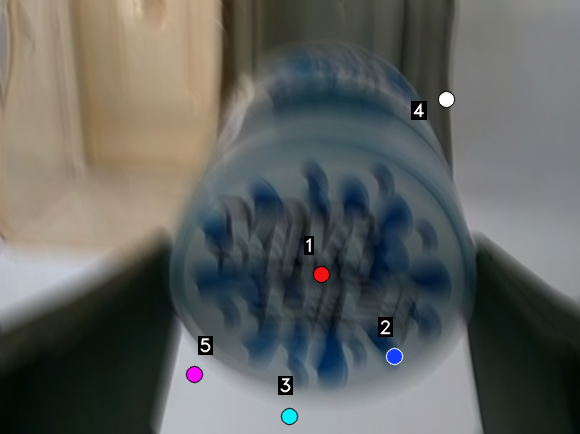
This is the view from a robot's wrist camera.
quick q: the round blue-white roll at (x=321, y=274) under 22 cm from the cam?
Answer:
yes
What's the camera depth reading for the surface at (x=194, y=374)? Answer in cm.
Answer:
about 34.2 cm
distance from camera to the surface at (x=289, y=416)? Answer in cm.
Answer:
about 34.8 cm
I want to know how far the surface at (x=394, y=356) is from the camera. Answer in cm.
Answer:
about 13.1 cm
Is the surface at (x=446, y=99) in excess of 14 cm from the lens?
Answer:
yes
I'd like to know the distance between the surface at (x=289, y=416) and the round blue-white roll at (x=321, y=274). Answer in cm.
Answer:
about 24.4 cm
